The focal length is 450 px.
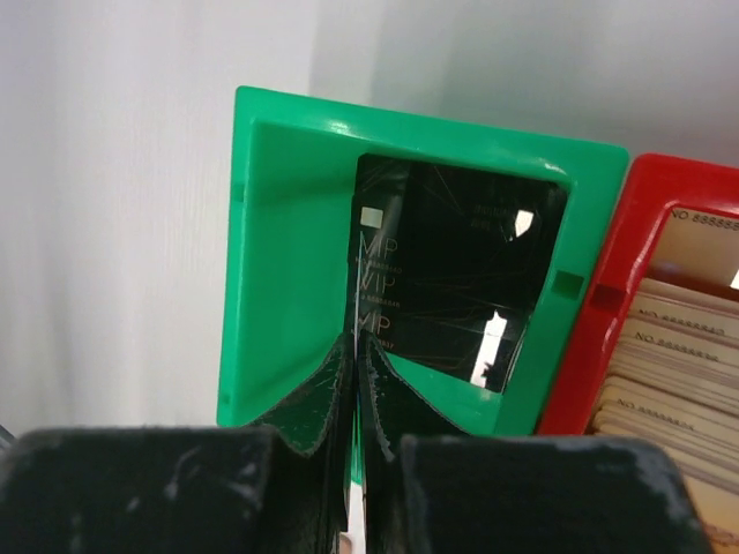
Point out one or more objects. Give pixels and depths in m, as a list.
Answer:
- red bin (601, 335): 0.116 m
- green bin (283, 242): 0.181 m

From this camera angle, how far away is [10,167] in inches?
14.87

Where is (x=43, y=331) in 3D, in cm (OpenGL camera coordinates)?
(-30.7, -4.8, -42.1)

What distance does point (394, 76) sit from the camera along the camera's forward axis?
7.98 inches

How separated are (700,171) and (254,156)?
126mm

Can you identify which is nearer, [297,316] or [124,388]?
[297,316]

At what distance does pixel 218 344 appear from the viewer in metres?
0.304

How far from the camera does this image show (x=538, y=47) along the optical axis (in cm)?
17.3

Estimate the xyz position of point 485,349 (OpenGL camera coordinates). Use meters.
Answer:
(0.052, -0.030, -0.201)

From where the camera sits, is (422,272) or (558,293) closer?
(558,293)

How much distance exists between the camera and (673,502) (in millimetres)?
31

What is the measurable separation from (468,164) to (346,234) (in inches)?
4.07

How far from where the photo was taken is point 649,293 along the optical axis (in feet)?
0.501

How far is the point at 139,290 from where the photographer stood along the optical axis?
0.333m

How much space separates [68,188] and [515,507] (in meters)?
0.406

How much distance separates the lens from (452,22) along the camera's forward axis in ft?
0.609

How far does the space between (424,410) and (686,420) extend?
126 millimetres

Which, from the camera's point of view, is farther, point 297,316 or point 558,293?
point 297,316
